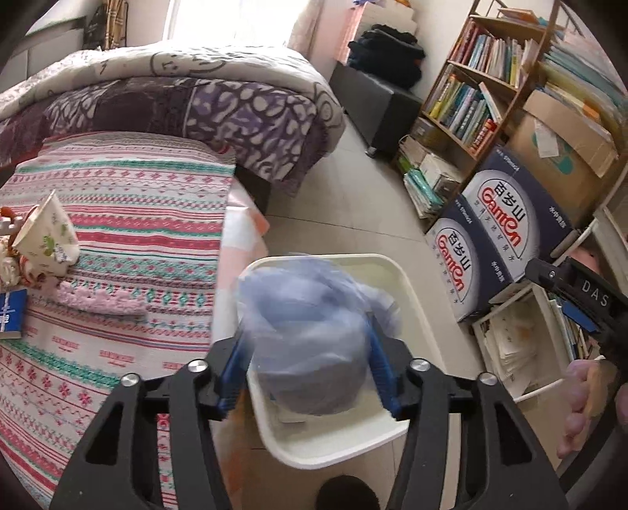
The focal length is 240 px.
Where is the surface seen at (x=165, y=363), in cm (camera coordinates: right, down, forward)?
(-12.7, 9.1, 17.1)

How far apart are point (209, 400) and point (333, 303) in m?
0.07

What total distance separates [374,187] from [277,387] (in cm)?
100.2

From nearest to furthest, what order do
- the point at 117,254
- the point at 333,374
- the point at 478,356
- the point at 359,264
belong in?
the point at 333,374 → the point at 117,254 → the point at 359,264 → the point at 478,356

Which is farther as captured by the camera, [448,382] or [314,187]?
[314,187]

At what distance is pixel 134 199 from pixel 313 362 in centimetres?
31.8

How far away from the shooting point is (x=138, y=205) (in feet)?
0.85

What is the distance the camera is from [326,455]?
0.537ft

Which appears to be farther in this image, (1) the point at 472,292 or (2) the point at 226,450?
(1) the point at 472,292

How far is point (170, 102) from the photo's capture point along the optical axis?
37.1 cm

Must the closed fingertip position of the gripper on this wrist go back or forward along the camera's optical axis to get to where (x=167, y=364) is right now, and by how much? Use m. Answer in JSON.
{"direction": "forward", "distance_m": 0.041}

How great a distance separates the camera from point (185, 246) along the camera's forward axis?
0.814 feet

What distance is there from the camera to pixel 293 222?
28.08 inches

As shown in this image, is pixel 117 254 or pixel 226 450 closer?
pixel 226 450

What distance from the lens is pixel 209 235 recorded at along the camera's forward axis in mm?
266

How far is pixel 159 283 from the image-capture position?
0.21m

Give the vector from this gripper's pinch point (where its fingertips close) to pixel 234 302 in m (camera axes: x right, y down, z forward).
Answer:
(-0.074, 0.007, 0.100)

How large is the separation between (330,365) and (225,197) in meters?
0.28

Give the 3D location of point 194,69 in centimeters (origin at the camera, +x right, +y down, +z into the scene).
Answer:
(-26.9, -44.5, 38.4)

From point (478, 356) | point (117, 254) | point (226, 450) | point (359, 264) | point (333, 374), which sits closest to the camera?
point (333, 374)

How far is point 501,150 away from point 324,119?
548 millimetres

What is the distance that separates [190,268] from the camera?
0.763ft

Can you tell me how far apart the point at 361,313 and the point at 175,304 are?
185 mm

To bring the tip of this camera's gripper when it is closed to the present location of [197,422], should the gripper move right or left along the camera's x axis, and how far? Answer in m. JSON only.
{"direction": "left", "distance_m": 0.030}

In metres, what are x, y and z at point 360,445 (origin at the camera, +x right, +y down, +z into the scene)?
(0.048, 0.174, 0.173)

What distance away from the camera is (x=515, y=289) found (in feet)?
1.63

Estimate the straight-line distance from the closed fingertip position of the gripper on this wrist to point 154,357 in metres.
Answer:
0.15
